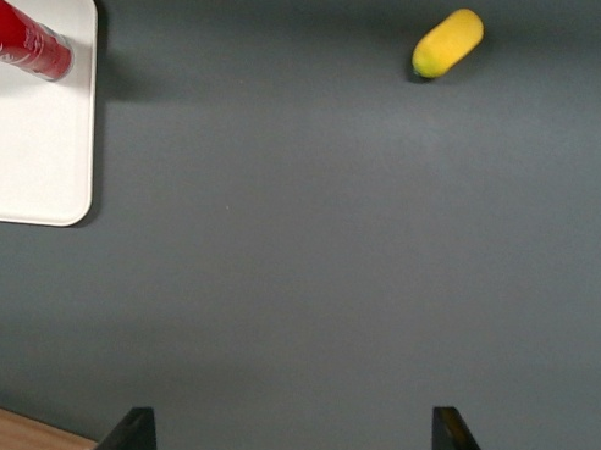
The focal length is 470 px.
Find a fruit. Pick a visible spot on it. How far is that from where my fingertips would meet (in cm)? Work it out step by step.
Where the fingertips would meet: pixel (288, 415), depth ≈ 15.5 cm
Fruit: pixel (446, 45), depth ≈ 50.5 cm
Forward = object depth - fingertip depth = 50.5 - 15.5 = 35.0 cm
Right of the fingertips ≈ 14.8 cm
Down from the fingertips ≈ -27.9 cm
Straight-line distance = √(forward² + right² + down²) = √(35.0² + 14.8² + (-27.9)²) = 47.1 cm
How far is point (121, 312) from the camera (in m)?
0.564
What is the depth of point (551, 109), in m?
0.565
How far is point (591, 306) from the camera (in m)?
0.604
